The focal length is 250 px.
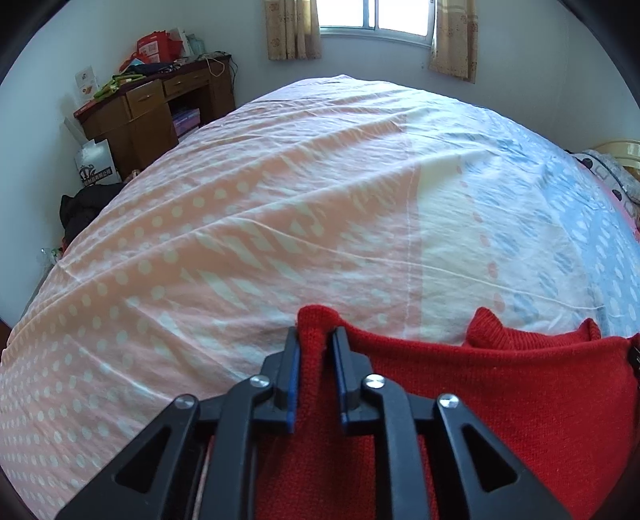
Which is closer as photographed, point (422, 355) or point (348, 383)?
point (348, 383)

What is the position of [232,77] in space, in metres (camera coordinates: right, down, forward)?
(-0.660, -1.628, 1.481)

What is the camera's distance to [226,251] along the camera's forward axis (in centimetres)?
14.8

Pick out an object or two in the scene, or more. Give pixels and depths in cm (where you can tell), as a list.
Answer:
- small garment (499, 392): 8.8 cm
- wooden desk (156, 107): 94.0 cm
- curtained window (376, 20)
- white bag (95, 168)
- bed (279, 223): 16.2 cm

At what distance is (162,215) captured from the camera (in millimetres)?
175

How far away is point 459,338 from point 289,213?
0.450ft

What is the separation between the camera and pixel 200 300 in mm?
131

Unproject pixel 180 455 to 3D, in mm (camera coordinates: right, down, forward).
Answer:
(-33, 46, 43)

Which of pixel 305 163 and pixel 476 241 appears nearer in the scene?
pixel 476 241

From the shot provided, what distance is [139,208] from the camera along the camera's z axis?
0.641ft

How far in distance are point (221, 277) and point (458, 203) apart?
0.223m

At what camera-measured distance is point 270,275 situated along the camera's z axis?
0.484ft

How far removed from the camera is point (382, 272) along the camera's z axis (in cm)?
15.4

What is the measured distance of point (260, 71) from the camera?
1442 mm

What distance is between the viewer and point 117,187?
0.947 meters

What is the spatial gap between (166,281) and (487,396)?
0.635 ft

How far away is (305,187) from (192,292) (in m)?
0.119

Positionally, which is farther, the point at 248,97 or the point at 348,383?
the point at 248,97
